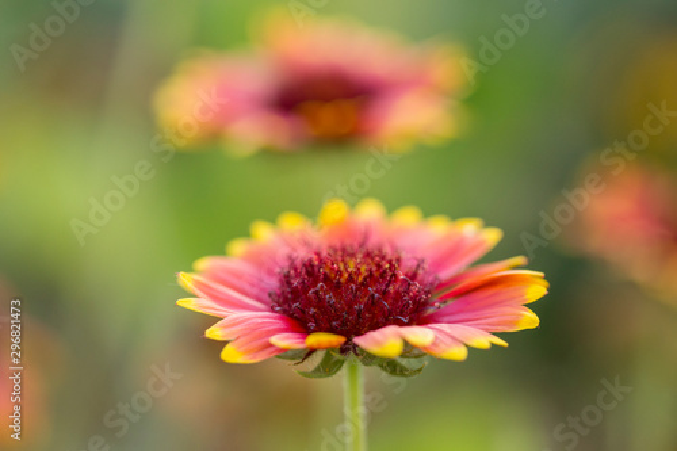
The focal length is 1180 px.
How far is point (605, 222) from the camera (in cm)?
31.7
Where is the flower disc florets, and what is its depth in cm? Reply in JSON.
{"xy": [352, 291], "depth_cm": 20.9}
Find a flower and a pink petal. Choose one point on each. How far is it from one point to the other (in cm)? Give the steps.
Flower: pixel (362, 286), depth ≈ 21.2 cm
Pink petal: pixel (220, 294), depth ≈ 21.0 cm
Difference in the image plane ≈ 2.5 cm
Depth difference = 21.2 - 21.0 = 0.2 cm
Total distance = √(difference in the image plane² + depth difference²) = √(2.5² + 0.2²) = 2.5 cm
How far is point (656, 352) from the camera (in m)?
0.301
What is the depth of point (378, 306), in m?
0.209
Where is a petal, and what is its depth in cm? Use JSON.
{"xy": [251, 325], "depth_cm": 19.5}
